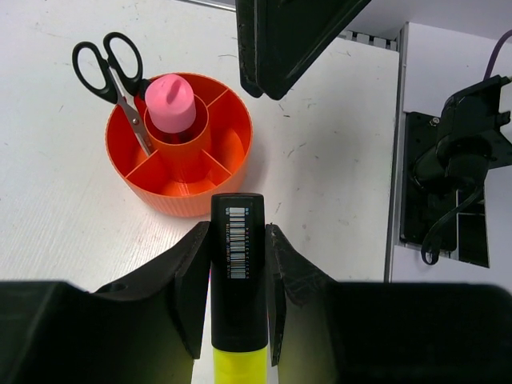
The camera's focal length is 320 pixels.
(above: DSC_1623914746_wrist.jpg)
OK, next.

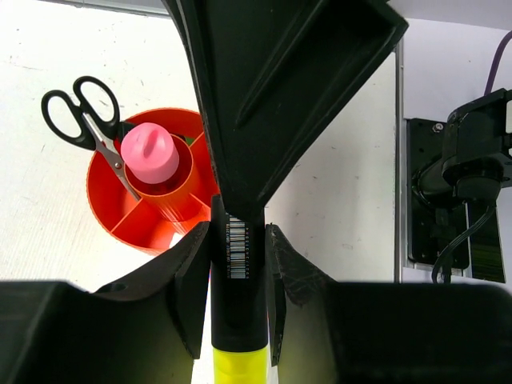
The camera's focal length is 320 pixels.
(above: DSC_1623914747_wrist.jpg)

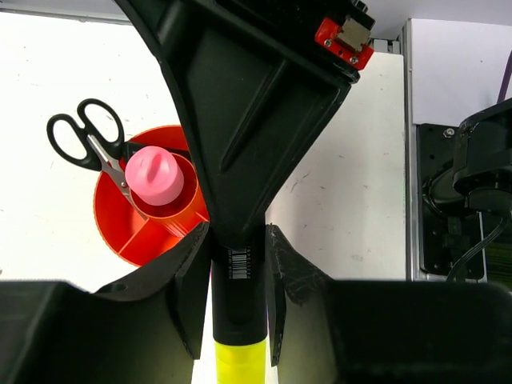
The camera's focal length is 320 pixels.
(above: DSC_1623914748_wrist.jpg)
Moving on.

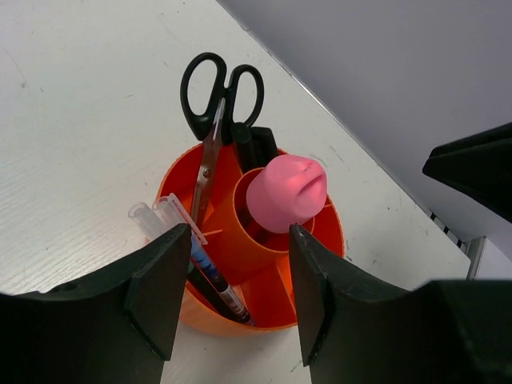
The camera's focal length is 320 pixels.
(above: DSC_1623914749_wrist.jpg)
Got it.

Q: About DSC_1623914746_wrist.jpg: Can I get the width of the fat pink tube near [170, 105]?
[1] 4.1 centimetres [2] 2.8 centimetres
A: 1
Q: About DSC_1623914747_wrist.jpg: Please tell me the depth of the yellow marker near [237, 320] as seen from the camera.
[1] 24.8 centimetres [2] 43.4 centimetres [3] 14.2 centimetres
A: 3
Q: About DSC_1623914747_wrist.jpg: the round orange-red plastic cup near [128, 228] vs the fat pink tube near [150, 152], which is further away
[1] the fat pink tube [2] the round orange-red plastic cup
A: 2
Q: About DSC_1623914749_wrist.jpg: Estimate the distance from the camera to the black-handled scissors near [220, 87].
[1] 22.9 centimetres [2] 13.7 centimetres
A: 1
